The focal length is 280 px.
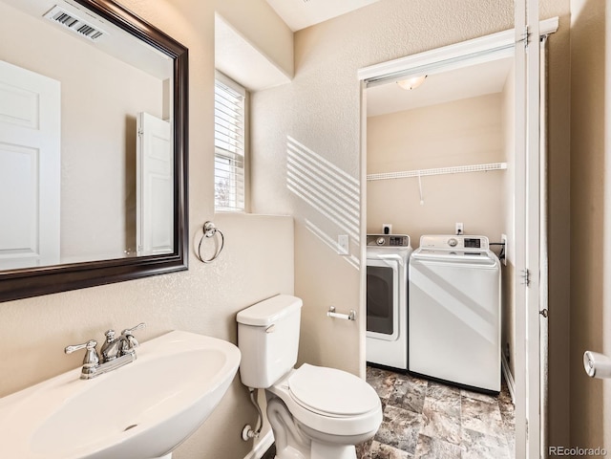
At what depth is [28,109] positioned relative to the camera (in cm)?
76

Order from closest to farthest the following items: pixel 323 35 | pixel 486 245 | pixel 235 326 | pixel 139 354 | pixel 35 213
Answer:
pixel 35 213
pixel 139 354
pixel 235 326
pixel 323 35
pixel 486 245

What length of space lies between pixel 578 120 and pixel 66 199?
1885 millimetres

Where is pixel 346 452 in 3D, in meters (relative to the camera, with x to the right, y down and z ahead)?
(0.19, 1.02, 1.30)

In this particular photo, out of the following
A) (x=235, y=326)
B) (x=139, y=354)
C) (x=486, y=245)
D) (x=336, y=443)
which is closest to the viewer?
(x=139, y=354)

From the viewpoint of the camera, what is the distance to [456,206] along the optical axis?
2.84 metres

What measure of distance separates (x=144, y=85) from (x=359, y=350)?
5.60 ft

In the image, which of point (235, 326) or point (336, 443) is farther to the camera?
point (235, 326)

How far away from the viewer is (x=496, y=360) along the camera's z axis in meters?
2.07

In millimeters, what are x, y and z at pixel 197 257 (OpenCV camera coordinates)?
(-474, 123, 1238)

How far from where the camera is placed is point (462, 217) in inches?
111

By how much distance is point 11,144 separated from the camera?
0.73m

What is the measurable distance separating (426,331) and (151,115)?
2.35m

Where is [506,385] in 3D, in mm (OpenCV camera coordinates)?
(1579, 1226, 2225)

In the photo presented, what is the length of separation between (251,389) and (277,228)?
0.90 m

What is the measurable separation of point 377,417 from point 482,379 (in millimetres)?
1354

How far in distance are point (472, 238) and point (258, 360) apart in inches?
84.3

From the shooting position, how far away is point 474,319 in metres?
2.11

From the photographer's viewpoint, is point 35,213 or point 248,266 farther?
point 248,266

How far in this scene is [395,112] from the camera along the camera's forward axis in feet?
10.3

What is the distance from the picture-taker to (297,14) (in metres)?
1.75

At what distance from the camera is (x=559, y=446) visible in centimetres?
125

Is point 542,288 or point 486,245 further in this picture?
point 486,245
